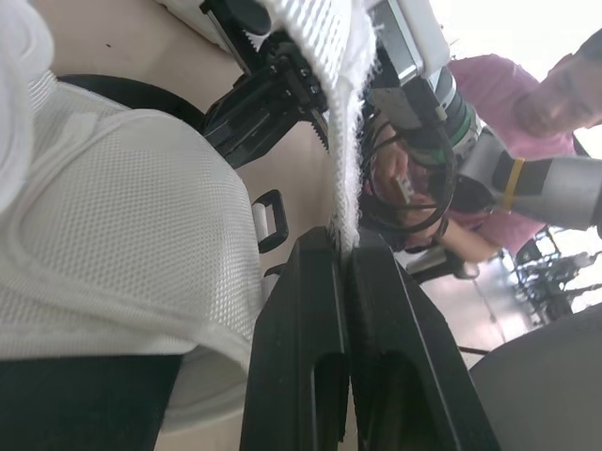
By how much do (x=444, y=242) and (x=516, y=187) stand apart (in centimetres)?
66.8

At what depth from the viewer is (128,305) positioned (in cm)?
8.9

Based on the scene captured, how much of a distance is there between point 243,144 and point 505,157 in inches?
9.98

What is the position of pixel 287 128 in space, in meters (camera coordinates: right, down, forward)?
(-0.009, -0.050, 0.204)

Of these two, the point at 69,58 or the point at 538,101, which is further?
the point at 538,101

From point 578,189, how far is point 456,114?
120 millimetres

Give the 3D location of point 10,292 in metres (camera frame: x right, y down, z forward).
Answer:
(-0.067, 0.017, 0.084)

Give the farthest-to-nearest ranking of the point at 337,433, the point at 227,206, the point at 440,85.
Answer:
the point at 440,85 > the point at 227,206 > the point at 337,433

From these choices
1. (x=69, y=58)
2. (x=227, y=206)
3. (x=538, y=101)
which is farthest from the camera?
(x=538, y=101)

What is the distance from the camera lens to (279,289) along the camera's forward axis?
0.069 meters

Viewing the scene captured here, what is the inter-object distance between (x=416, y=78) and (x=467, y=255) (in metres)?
0.883

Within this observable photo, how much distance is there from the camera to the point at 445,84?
26.9 centimetres

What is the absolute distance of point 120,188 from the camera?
10.2 centimetres

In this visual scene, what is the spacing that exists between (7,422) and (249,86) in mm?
164

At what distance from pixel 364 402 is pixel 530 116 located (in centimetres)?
102.2

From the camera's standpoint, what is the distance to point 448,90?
0.897ft

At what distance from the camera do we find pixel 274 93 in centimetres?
19.6

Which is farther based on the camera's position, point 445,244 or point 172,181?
point 445,244

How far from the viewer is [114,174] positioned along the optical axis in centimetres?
10.4

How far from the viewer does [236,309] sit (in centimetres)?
10.3

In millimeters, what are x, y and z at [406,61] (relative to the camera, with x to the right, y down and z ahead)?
(43, -66, 156)

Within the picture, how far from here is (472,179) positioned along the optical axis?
33.7 centimetres

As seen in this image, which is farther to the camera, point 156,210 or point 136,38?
point 136,38
